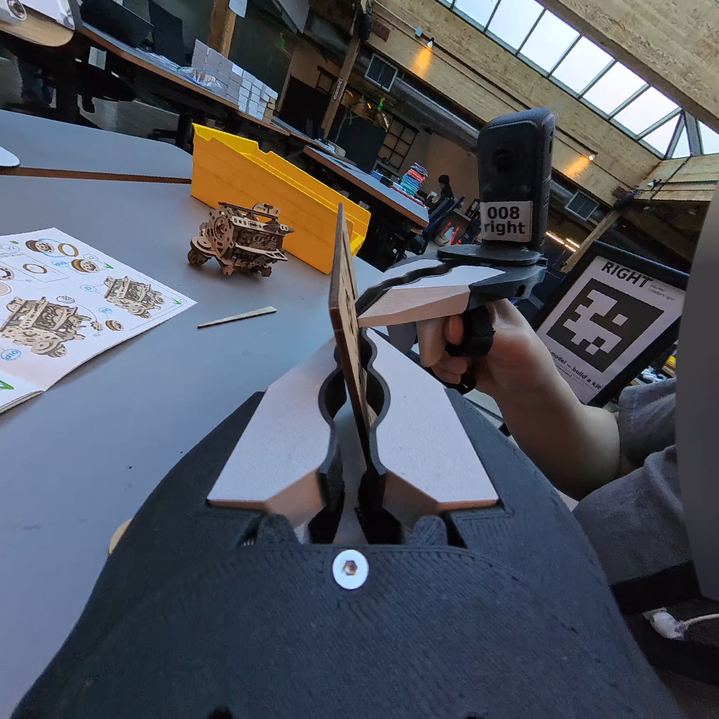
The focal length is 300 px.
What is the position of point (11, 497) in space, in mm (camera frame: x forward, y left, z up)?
(137, 158, -63)

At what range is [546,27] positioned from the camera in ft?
15.46

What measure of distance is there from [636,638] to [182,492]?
264mm

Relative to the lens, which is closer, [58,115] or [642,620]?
[642,620]

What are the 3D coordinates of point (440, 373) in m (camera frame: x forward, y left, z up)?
(0.245, -0.066, -0.012)

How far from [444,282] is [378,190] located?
1.66 metres

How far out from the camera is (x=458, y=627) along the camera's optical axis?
4.4cm

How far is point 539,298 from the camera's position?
322.2 centimetres

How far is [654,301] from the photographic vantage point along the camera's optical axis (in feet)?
1.90

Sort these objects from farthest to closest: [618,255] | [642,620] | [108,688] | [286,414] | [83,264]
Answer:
[618,255]
[83,264]
[642,620]
[286,414]
[108,688]

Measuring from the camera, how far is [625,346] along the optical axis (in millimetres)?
612

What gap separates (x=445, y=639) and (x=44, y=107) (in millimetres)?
3375

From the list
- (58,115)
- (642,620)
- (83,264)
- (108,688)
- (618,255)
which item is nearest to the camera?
(108,688)

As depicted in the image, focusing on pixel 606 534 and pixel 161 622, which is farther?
pixel 606 534

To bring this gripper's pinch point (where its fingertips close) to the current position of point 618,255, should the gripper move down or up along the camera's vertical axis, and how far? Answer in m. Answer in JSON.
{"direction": "up", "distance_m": 0.203}

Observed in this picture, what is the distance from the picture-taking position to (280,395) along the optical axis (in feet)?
0.31

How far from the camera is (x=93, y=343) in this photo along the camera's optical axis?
0.687 feet

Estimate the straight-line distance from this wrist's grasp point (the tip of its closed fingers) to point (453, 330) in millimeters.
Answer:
68

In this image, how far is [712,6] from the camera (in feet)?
8.78

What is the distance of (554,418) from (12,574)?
387mm

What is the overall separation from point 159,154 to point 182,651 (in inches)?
31.51

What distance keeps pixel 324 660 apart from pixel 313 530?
0.541ft

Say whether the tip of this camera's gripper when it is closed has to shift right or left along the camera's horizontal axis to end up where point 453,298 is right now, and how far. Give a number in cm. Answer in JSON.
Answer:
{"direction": "right", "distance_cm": 5.2}

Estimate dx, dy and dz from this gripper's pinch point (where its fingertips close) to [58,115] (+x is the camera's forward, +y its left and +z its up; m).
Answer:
(1.618, 1.764, 1.420)

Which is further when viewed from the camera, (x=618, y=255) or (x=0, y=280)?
(x=618, y=255)

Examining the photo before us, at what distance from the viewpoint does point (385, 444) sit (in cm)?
7.7

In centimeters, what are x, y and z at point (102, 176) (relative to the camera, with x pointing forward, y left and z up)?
(41.3, 35.2, 25.1)
